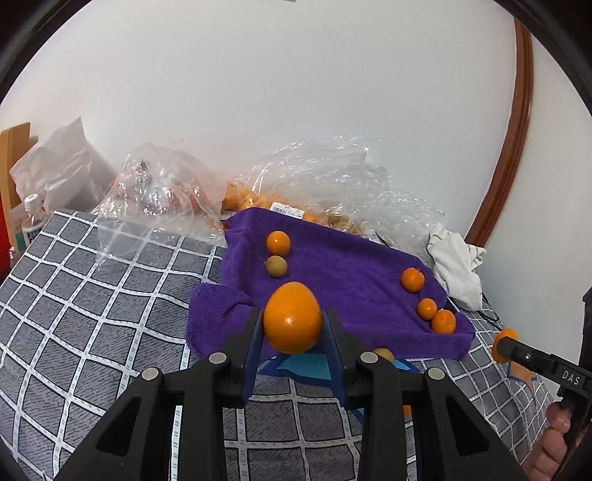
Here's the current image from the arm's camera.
(1) Tell me the width of the smooth oval orange fruit located at x=292, y=319 in the real world.
Solution: about 3.0 centimeters
(2) Identify the one closer to the camera: the purple towel or the tangerine located at x=443, y=321.
Solution: the tangerine
(3) What depth does the camera see the smooth oval orange fruit located at x=292, y=319 at?
Solution: about 10.6 centimeters
(4) Kindly provide the distance between the tangerine located at x=443, y=321 and the purple towel located at x=352, y=274.
Solution: about 15.4 centimeters
